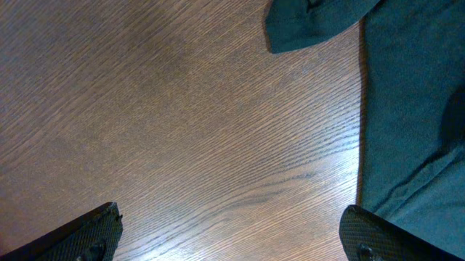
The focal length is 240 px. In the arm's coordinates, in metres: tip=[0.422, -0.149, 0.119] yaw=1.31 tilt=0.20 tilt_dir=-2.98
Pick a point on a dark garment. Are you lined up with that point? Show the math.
Dark garment: pixel (414, 154)
Where the gripper would land: (242, 135)
Gap right in the picture ≈ 0.152 m
Gap up in the picture ≈ -0.012 m
Picture right, in the arm's axes = (cos(yaw), sin(yaw)) = (cos(1.31), sin(1.31)) = (0.258, 0.966)
Picture up, in the arm's axes = (-sin(yaw), cos(yaw)) = (-0.966, 0.258)
Move = gap right * picture right + gap up * picture up = 0.152 * (0.258, 0.966) + (-0.012) * (-0.966, 0.258) = (0.051, 0.144) m
Goal = tip + move = (0.422, -0.149) + (0.051, 0.144) = (0.473, -0.005) m
Distance to move = sqrt(0.051^2 + 0.144^2) = 0.153 m
Lined up (within 0.02 m)? 0.153 >= 0.02, so no
